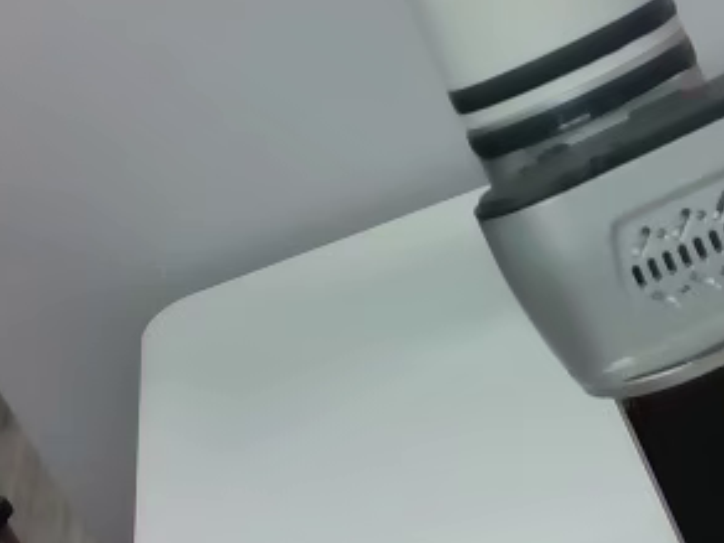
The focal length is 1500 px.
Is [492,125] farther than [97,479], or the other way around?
[97,479]

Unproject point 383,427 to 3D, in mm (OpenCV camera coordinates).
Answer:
(10, 71, 682)

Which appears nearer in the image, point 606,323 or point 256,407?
point 606,323

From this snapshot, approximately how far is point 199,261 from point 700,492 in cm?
56.0

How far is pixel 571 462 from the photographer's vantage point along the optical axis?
61.4cm

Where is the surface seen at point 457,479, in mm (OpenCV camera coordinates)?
(40, 88, 632)

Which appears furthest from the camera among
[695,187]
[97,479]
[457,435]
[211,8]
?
[97,479]

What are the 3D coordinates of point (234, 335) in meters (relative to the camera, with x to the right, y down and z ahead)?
(-0.067, 0.034, 0.793)

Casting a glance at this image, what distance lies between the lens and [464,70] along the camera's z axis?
34.5 centimetres

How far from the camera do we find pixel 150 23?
31.17 inches

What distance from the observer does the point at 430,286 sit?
0.76 meters

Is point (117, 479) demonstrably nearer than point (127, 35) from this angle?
No

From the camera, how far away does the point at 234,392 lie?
749 millimetres

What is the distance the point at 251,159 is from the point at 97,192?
8.7 cm

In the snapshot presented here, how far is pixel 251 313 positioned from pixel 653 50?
1.609 ft

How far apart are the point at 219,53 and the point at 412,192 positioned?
0.14m

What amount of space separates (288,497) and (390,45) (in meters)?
0.27

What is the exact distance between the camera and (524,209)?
0.31 meters

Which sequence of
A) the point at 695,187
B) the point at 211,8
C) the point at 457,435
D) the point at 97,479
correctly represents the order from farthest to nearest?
the point at 97,479 > the point at 211,8 > the point at 457,435 > the point at 695,187

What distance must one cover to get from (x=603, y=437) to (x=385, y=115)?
10.82 inches

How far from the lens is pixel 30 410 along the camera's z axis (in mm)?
924

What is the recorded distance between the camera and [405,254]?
2.611 ft

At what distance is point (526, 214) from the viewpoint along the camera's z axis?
313 mm
